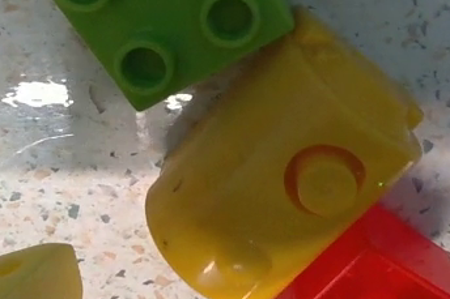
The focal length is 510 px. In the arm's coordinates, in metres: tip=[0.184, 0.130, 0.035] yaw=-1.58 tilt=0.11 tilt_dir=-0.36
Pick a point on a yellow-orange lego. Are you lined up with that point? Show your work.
Yellow-orange lego: pixel (302, 145)
Spot straight below the gripper: (281, 268)
Error right in the picture: about 0.004 m
Error up in the picture: about 0.026 m
Picture right, in the arm's axes = (cos(yaw), sin(yaw)) = (cos(-1.58), sin(-1.58)) = (-0.009, -1.000)
Picture up, in the arm's axes = (-sin(yaw), cos(yaw)) = (1.000, -0.009)
Move = error right * picture right + error up * picture up = 0.004 * (-0.009, -1.000) + 0.026 * (1.000, -0.009) = (0.026, -0.004) m
Goal = tip + move = (0.184, 0.130) + (0.026, -0.004) = (0.210, 0.126) m
Distance to move = sqrt(0.026^2 + (-0.004)^2) = 0.026 m
Lined up (within 0.02 m)? 0.026 >= 0.02, so no
